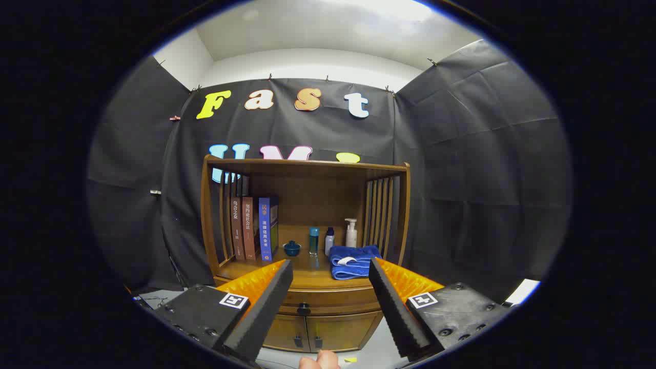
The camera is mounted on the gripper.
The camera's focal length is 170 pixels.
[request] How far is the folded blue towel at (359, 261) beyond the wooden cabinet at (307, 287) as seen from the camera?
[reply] 7.7 centimeters
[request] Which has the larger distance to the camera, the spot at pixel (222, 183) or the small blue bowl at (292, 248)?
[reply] the small blue bowl at (292, 248)
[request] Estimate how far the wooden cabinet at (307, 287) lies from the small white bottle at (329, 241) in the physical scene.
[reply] 26.7 centimeters
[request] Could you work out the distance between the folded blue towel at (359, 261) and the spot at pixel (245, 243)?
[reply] 39.5 centimeters
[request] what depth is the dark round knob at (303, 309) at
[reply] 36.1 centimeters
